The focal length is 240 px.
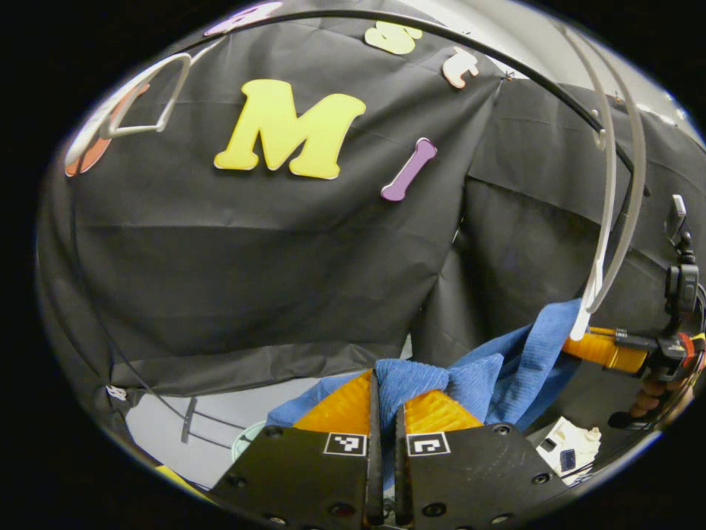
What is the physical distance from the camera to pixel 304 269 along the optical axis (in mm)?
731

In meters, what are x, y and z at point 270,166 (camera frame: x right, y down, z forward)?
(-0.205, -0.263, 0.494)

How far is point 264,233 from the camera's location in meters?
0.587

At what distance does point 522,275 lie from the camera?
2.271ft

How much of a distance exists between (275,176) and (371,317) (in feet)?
2.617

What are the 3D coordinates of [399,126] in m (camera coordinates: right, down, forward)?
(0.123, -0.478, 0.586)

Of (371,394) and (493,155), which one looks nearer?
(371,394)

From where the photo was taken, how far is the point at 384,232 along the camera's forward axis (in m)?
0.794

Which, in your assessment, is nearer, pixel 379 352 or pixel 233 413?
pixel 233 413

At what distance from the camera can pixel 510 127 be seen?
60.6 centimetres

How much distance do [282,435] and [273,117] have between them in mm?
611

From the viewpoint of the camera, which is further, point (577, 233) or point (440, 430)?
point (577, 233)

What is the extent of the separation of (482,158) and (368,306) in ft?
2.819

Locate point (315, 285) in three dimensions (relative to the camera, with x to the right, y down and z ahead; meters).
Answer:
(-0.131, 0.078, 0.794)

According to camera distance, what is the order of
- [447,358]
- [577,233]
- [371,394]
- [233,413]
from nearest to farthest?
[371,394], [577,233], [233,413], [447,358]

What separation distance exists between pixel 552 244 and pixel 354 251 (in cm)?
68.6

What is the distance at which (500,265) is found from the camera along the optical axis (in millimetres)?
776

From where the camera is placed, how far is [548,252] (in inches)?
23.06

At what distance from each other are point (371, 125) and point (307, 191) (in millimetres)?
280

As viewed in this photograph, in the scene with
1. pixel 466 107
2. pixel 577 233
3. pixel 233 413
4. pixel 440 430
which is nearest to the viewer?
pixel 440 430

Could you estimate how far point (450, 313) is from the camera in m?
1.029

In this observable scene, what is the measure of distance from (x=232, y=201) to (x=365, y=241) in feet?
1.460

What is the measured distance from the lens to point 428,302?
3.600 ft
